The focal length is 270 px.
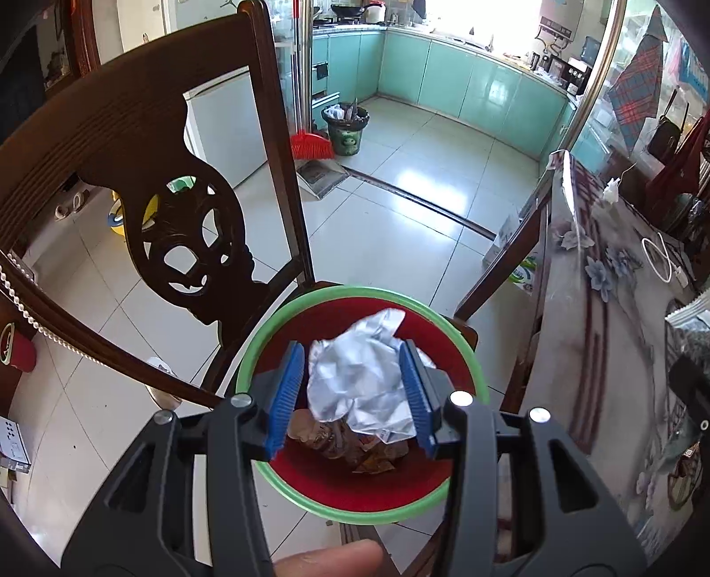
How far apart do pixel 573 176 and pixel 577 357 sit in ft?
1.286

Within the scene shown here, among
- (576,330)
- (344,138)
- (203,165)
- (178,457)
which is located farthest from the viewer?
(344,138)

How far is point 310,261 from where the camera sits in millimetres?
550

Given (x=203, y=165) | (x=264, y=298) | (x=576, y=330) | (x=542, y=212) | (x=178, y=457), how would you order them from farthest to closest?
(x=542, y=212) > (x=264, y=298) > (x=203, y=165) > (x=576, y=330) > (x=178, y=457)

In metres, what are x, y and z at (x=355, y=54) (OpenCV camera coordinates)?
(0.012, -1.732, 1.587)

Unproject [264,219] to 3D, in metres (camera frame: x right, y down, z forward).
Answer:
(-0.432, -0.285, 1.255)

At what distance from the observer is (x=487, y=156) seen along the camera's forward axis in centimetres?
179.0

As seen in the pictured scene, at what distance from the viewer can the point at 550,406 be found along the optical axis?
0.166m

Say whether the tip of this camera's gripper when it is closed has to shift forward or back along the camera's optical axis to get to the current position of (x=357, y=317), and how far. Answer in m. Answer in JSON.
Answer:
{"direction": "forward", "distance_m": 0.190}

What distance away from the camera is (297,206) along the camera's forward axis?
0.431 m

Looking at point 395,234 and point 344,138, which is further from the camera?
point 344,138

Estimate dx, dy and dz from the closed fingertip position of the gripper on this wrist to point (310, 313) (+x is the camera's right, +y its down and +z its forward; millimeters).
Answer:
(-46, 2, 158)

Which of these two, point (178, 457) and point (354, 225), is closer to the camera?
point (178, 457)

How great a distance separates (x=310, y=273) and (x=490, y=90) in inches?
91.38

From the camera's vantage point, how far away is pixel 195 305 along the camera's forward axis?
32.4cm

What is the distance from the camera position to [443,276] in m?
1.143

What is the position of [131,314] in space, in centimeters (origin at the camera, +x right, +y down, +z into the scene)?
(-100.5, 16.2, 92.7)

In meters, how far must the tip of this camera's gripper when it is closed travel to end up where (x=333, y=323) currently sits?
0.198

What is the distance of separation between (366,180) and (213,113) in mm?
892

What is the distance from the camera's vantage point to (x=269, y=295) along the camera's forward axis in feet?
1.555

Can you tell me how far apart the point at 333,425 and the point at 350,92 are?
232.4 centimetres

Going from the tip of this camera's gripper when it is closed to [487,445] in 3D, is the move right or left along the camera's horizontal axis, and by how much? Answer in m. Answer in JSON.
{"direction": "right", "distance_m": 0.035}

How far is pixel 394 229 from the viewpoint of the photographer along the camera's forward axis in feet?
4.151

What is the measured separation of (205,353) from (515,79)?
2749mm

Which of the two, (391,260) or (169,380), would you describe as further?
(391,260)

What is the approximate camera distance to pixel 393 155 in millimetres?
1635

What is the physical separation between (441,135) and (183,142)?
83.13 inches
